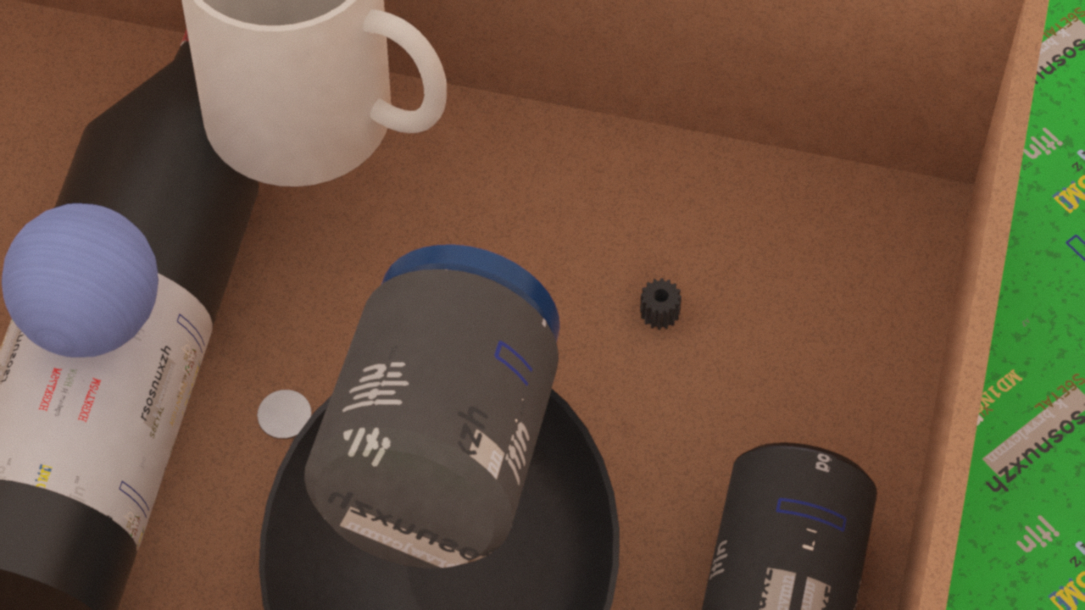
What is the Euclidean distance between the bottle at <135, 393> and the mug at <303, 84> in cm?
15.7 cm

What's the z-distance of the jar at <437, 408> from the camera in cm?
97.3 cm

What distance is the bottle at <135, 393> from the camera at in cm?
111.3 cm

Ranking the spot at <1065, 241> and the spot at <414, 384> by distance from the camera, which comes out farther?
the spot at <1065, 241>

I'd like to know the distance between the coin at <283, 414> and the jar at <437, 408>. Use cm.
23.2 cm

